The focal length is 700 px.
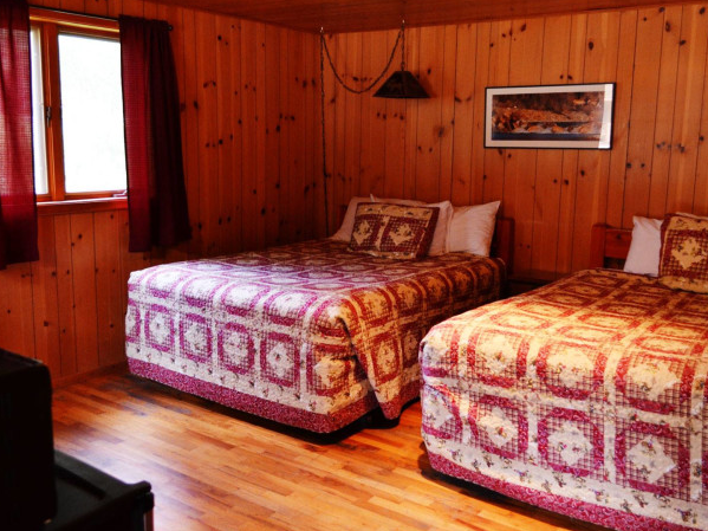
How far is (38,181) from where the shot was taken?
11.9 feet

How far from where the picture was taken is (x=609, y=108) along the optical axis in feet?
13.3

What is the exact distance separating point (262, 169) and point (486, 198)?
1557 millimetres

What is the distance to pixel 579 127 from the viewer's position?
13.6 ft

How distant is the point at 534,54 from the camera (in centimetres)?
426

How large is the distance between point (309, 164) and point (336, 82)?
0.65 metres

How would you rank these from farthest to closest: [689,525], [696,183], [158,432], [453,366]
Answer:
1. [696,183]
2. [158,432]
3. [453,366]
4. [689,525]

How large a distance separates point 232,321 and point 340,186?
2190 mm

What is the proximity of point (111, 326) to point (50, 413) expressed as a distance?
3.29m

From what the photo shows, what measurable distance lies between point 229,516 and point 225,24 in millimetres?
3131

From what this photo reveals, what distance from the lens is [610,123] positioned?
406 cm

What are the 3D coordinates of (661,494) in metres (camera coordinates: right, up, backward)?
(1.01, -0.75, -2.30)

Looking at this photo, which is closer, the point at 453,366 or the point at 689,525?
the point at 689,525

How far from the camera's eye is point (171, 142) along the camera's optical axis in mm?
4079

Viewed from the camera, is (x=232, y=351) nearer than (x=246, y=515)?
No

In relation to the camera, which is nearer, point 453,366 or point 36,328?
point 453,366

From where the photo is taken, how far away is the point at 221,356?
3402 millimetres

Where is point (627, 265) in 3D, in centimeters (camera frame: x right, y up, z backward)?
(151, 0, -387)

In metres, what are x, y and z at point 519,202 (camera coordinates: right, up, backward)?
(1.05, 0.40, -4.44)

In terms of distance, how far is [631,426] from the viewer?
2.32 meters

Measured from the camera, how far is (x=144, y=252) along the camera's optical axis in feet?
13.6

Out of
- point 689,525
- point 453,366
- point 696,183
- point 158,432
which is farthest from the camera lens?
point 696,183

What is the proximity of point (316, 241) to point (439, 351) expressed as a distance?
226 centimetres
